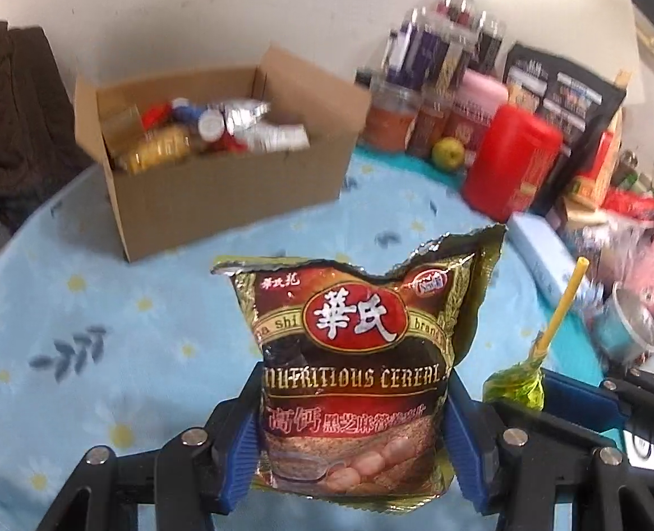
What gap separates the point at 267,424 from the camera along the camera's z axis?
0.279 ft

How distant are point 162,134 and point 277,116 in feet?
0.516

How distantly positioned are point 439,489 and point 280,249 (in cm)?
23.9

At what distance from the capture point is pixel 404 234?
35.0 cm

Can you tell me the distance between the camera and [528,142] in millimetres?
350

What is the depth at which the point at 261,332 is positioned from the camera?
0.285 ft

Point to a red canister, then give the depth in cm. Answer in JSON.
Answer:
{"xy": [512, 165], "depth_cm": 37.4}

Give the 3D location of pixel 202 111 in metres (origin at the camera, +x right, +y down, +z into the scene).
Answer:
(-0.131, -0.160, 0.317)

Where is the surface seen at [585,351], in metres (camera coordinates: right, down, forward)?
(0.273, 0.089, 0.282)

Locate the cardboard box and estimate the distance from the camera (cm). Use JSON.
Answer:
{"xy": [235, 193], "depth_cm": 27.4}

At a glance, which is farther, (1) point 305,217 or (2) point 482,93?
(2) point 482,93

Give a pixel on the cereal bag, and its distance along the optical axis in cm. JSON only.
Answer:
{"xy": [358, 366], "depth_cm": 8.4}

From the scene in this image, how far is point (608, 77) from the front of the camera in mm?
417

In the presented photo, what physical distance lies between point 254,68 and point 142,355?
40.7 cm

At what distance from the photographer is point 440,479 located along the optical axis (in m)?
0.094

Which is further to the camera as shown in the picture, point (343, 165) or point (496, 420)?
point (343, 165)

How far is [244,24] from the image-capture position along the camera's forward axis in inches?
22.71

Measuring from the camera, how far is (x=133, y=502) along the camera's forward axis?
0.059 metres

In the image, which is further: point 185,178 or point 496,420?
point 185,178
